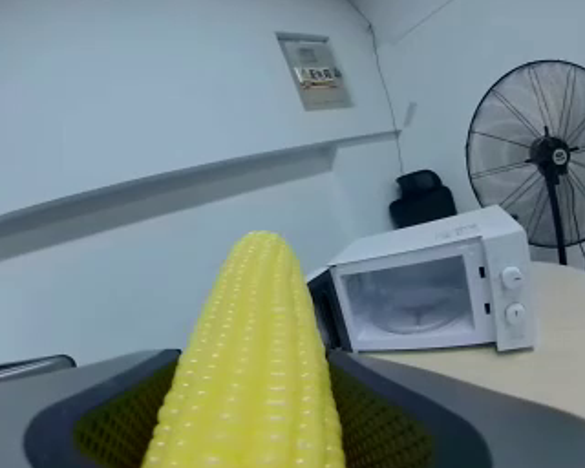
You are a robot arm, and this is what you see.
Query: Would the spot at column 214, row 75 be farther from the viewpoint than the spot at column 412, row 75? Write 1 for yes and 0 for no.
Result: 0
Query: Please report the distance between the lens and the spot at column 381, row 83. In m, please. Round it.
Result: Approximately 1.9 m
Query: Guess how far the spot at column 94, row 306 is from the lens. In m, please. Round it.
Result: Approximately 1.0 m
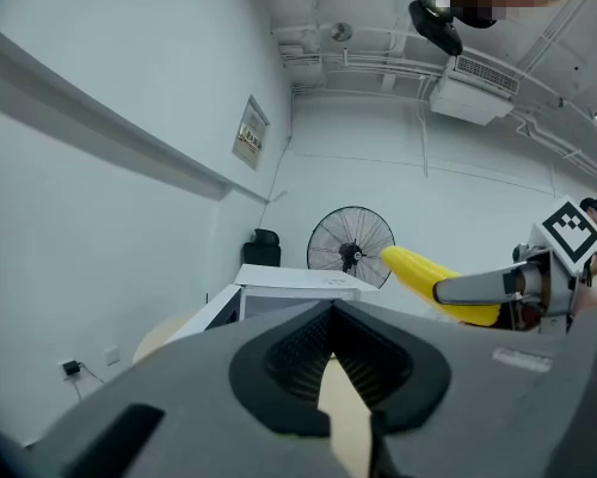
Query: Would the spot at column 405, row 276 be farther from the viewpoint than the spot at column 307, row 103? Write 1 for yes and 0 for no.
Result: 0
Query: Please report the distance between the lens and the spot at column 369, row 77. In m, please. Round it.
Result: Approximately 1.7 m
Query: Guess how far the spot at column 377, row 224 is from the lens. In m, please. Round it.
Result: Approximately 1.4 m
